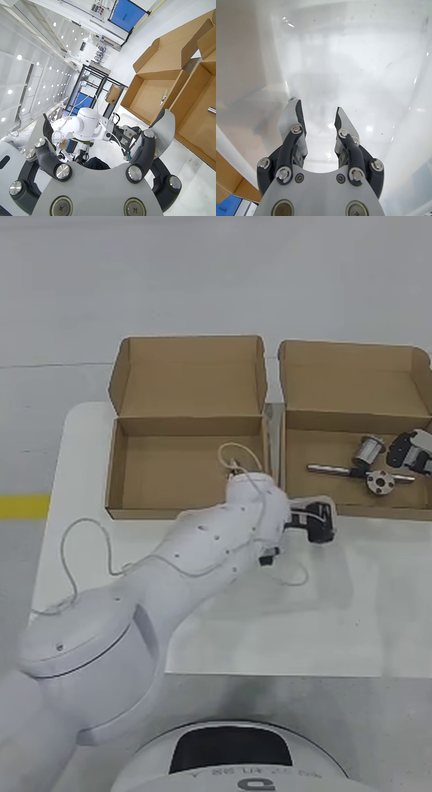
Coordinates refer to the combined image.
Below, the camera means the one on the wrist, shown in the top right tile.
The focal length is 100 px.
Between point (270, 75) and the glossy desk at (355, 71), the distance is 113 mm.
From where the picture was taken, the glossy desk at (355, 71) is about 121 mm away.
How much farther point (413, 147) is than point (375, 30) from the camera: 74 mm.
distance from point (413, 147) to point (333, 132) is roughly 150 mm
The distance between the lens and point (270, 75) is 129 mm.
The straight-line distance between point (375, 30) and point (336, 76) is 61 mm.
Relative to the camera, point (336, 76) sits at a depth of 126 mm.
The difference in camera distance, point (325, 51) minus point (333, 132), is -61 mm.
